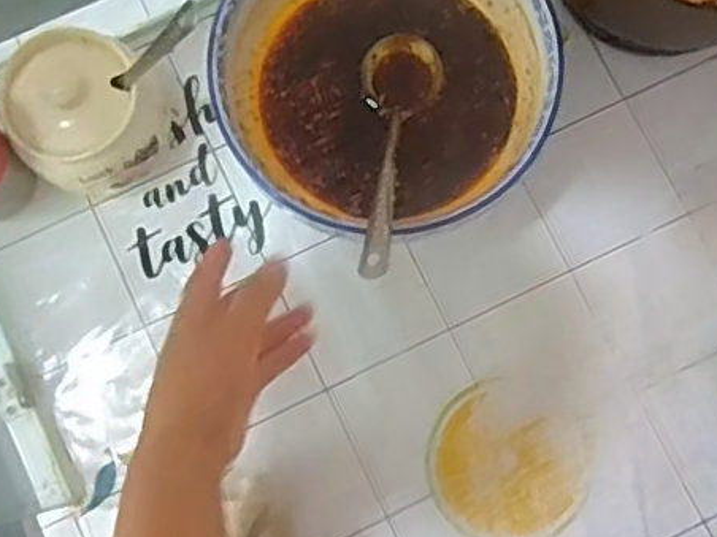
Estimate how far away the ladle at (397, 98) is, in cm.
60.2
